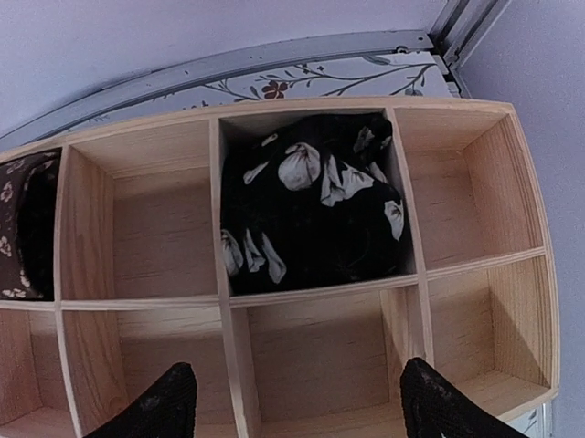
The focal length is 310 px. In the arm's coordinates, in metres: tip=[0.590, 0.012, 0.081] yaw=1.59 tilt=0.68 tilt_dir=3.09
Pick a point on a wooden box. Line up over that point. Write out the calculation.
Wooden box: at (297, 364)
Spot straight below the gripper: (291, 345)
Gap right in the image: about 0.003 m
Gap up in the image: about -0.011 m
Image right, in the arm's axes = (cos(yaw), sin(yaw)) = (cos(1.59), sin(1.59)) = (-0.019, 1.000)
Image up, in the arm's axes = (-sin(yaw), cos(yaw)) = (-1.000, -0.019)
Move = gap right * image right + gap up * image up = 0.003 * (-0.019, 1.000) + (-0.011) * (-1.000, -0.019) = (0.011, 0.003) m
Goal = tip + move = (0.590, 0.012) + (0.011, 0.003) = (0.601, 0.015) m
Distance to move = sqrt(0.011^2 + 0.003^2) = 0.011 m
Lined up to begin with (within 0.02 m)? 0.011 < 0.02, so yes
